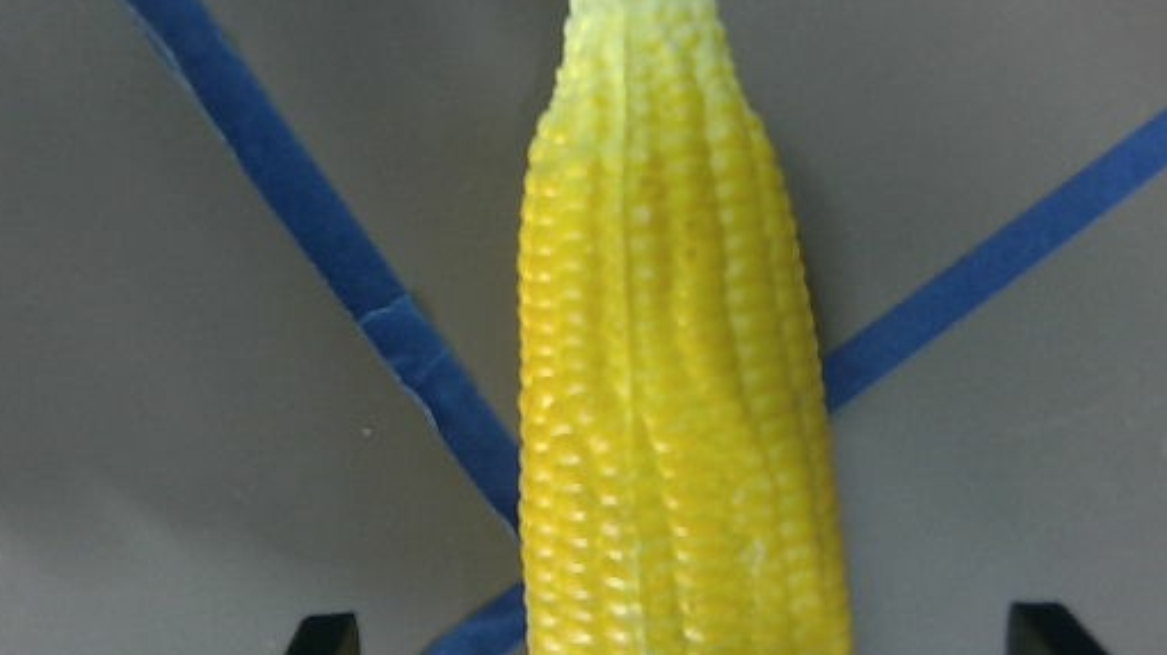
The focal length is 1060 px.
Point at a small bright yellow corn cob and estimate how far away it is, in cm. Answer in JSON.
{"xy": [681, 532], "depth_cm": 15.7}
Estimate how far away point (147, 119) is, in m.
0.17
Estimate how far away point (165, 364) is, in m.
0.18
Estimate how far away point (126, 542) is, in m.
0.18
